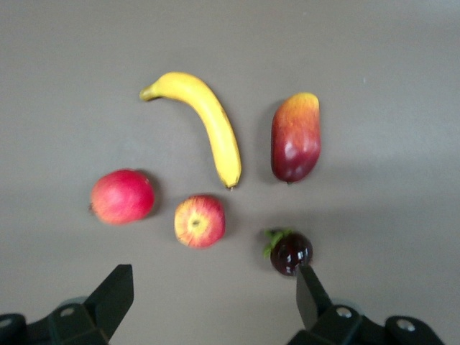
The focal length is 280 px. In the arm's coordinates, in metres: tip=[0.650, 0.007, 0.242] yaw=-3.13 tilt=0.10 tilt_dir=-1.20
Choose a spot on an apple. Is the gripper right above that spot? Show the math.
Apple: pixel (200, 221)
Spot straight below the gripper: (231, 217)
Gap right in the image ~ -0.038 m
Gap up in the image ~ 0.004 m
Image right, in the arm's axes = (cos(yaw), sin(yaw)) = (cos(-3.13), sin(-3.13)) = (-1.000, -0.012)
Image up, in the arm's axes = (-sin(yaw), cos(yaw)) = (0.012, -1.000)
Move = gap right * image right + gap up * image up = -0.038 * (-1.000, -0.012) + 0.004 * (0.012, -1.000) = (0.038, -0.004) m
Goal = tip + move = (0.650, 0.007) + (0.038, -0.004) = (0.688, 0.003) m
Distance to move = sqrt(0.038**2 + (-0.004)**2) = 0.038 m
Lined up (within 0.02 m)? 0.038 >= 0.02, so no
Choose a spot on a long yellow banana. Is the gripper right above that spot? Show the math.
Long yellow banana: pixel (205, 122)
Spot straight below the gripper: (231, 217)
Gap right in the image ~ -0.031 m
Gap up in the image ~ 0.134 m
Image right, in the arm's axes = (cos(yaw), sin(yaw)) = (cos(-3.13), sin(-3.13)) = (-1.000, -0.012)
Image up, in the arm's axes = (-sin(yaw), cos(yaw)) = (0.012, -1.000)
Move = gap right * image right + gap up * image up = -0.031 * (-1.000, -0.012) + 0.134 * (0.012, -1.000) = (0.033, -0.134) m
Goal = tip + move = (0.650, 0.007) + (0.033, -0.134) = (0.683, -0.127) m
Distance to move = sqrt(0.033**2 + (-0.134)**2) = 0.138 m
Lined up (within 0.02 m)? 0.138 >= 0.02, so no
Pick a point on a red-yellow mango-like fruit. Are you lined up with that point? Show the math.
Red-yellow mango-like fruit: pixel (295, 137)
Spot straight below the gripper: (231, 217)
Gap right in the image ~ 0.085 m
Gap up in the image ~ 0.109 m
Image right, in the arm's axes = (cos(yaw), sin(yaw)) = (cos(-3.13), sin(-3.13)) = (-1.000, -0.012)
Image up, in the arm's axes = (-sin(yaw), cos(yaw)) = (0.012, -1.000)
Move = gap right * image right + gap up * image up = 0.085 * (-1.000, -0.012) + 0.109 * (0.012, -1.000) = (-0.084, -0.110) m
Goal = tip + move = (0.650, 0.007) + (-0.084, -0.110) = (0.566, -0.103) m
Distance to move = sqrt((-0.084)**2 + (-0.110)**2) = 0.138 m
Lined up (within 0.02 m)? 0.138 >= 0.02, so no
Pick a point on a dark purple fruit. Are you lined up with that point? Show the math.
Dark purple fruit: pixel (291, 251)
Spot straight below the gripper: (231, 217)
Gap right in the image ~ 0.080 m
Gap up in the image ~ -0.038 m
Image right, in the arm's axes = (cos(yaw), sin(yaw)) = (cos(-3.13), sin(-3.13)) = (-1.000, -0.012)
Image up, in the arm's axes = (-sin(yaw), cos(yaw)) = (0.012, -1.000)
Move = gap right * image right + gap up * image up = 0.080 * (-1.000, -0.012) + (-0.038) * (0.012, -1.000) = (-0.080, 0.037) m
Goal = tip + move = (0.650, 0.007) + (-0.080, 0.037) = (0.570, 0.044) m
Distance to move = sqrt((-0.080)**2 + 0.037**2) = 0.088 m
Lined up (within 0.02 m)? 0.088 >= 0.02, so no
